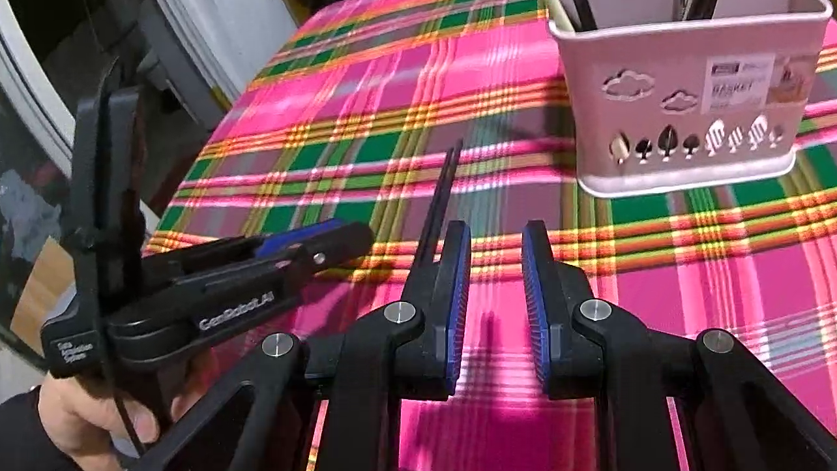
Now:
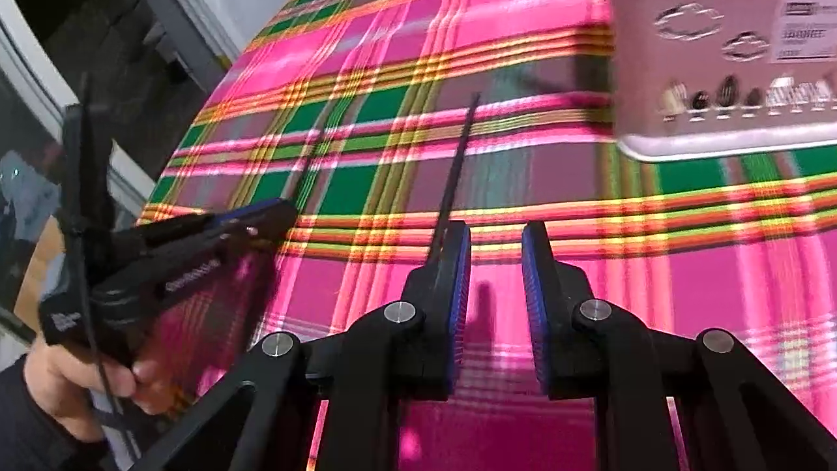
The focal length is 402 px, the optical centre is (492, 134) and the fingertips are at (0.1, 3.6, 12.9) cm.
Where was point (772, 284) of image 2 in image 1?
[708, 297]
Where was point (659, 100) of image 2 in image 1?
[610, 147]
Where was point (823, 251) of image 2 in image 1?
[756, 269]
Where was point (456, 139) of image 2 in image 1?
[443, 180]
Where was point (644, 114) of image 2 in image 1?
[598, 159]
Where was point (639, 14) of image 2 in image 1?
[587, 81]
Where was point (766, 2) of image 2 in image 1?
[696, 66]
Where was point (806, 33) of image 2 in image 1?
[734, 87]
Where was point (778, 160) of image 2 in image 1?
[718, 193]
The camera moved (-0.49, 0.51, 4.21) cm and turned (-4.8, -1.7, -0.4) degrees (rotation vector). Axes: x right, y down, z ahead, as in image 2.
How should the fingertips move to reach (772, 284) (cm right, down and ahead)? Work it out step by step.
In image 1: (708, 297)
Lens distortion: too large to triangulate
Depth ≈ 13.1 cm
Right of the camera ≈ 11.8 cm
Down from the camera ≈ 6.3 cm
Offset = (right, down, depth) - fingertips = (11.8, 6.3, 13.1) - (0.1, 3.6, 12.9) = (11.7, 2.7, 0.2) cm
If I closed now, would that point be between the fingertips? no
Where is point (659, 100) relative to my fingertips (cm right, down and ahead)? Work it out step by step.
In image 1: (610, 147)
Lens distortion: too large to triangulate
Depth ≈ 17.0 cm
Right of the camera ≈ 7.5 cm
Down from the camera ≈ -1.5 cm
Offset = (right, down, depth) - fingertips = (7.5, -1.5, 17.0) - (0.1, 3.6, 12.9) = (7.4, -5.1, 4.1) cm
If I closed now, would that point be between the fingertips? no
